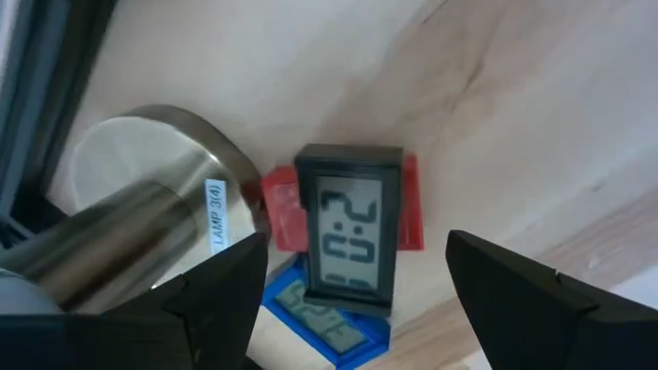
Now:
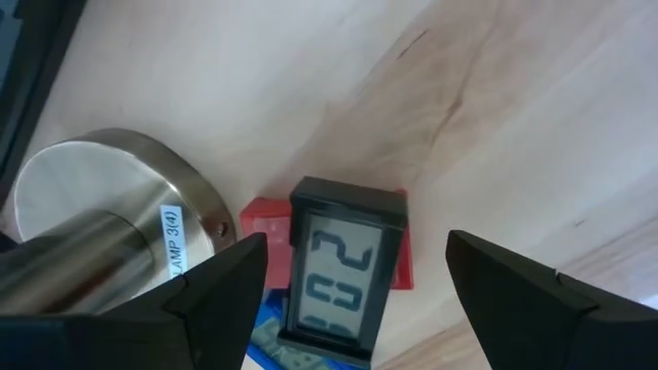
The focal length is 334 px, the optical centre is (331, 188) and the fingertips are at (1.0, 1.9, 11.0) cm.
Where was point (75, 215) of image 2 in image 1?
[126, 185]
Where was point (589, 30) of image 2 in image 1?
out of view
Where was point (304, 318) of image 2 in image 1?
[325, 276]
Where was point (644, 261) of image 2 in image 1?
out of view
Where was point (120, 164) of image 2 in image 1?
[164, 137]
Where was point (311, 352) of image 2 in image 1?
[335, 306]
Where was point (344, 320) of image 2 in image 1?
[362, 273]
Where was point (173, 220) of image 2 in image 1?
[217, 193]
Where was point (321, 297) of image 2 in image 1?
[337, 254]
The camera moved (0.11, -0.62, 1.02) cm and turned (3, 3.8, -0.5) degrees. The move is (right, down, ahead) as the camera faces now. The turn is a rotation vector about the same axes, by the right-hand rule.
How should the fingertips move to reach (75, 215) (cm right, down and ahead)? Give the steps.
Match in image 1: (126, 185)
Lens distortion: small, but the shift is too small to rely on once the turn is undone
Depth ≈ 13.5 cm
Right of the camera ≈ -10.5 cm
Down from the camera ≈ 1.1 cm
Offset = (right, down, depth) - fingertips = (-10.5, 1.1, 13.5) - (1.0, 1.9, 11.0) = (-11.5, -0.8, 2.5) cm
Between the fingers? no
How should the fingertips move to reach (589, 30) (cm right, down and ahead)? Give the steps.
Match in image 1: out of view, so can't triangulate
Depth ≈ 9.8 cm
Right of the camera ≈ 7.7 cm
Down from the camera ≈ -4.7 cm
Offset = (right, down, depth) - fingertips = (7.7, -4.7, 9.8) - (1.0, 1.9, 11.0) = (6.7, -6.6, -1.2) cm
Between the fingers? no
